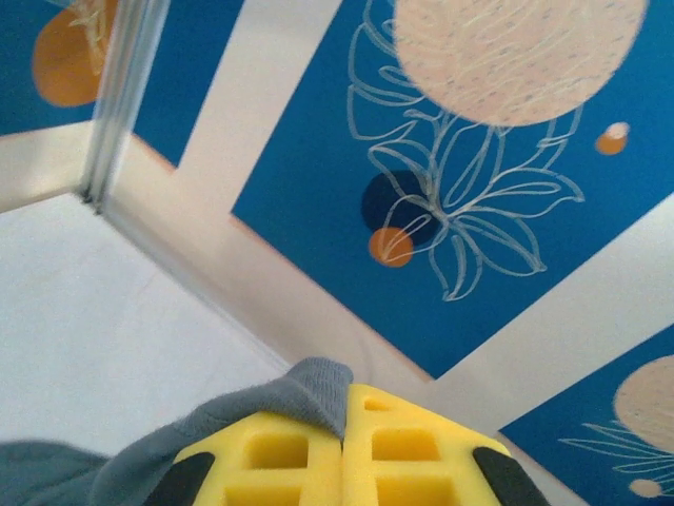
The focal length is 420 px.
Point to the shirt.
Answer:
(304, 384)

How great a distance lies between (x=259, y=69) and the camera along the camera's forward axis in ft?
1.781

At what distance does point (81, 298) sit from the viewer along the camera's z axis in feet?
1.839

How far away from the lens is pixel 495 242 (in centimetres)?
52.1

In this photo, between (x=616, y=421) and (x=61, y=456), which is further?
(x=616, y=421)

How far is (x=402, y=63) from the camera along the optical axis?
47.6 centimetres

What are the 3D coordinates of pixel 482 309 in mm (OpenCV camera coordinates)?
(198, 77, 563)

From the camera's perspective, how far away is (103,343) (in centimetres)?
53.6

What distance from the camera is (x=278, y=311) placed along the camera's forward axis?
2.287ft

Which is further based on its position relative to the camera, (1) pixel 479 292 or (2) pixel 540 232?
(1) pixel 479 292

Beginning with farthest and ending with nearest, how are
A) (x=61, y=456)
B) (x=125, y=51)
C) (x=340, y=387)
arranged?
(x=125, y=51), (x=61, y=456), (x=340, y=387)

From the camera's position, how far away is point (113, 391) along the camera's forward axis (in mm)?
501

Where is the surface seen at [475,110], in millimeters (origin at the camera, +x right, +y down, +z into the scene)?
(156, -161, 468)

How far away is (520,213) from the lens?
0.495 meters

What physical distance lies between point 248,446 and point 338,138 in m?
0.508

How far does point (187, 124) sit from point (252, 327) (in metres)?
0.340

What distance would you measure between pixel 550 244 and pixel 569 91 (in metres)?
0.173

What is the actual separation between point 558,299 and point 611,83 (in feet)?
0.832
